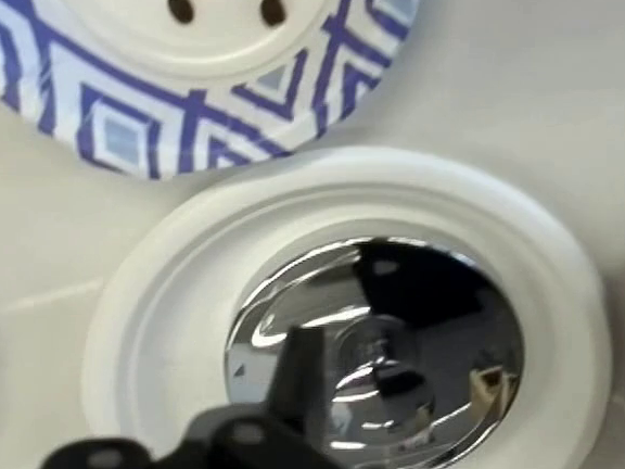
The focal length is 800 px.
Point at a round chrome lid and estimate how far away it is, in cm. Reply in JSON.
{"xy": [411, 313], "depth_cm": 33.9}
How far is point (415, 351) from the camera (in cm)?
34.8
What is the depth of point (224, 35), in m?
0.28
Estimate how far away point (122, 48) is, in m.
0.27
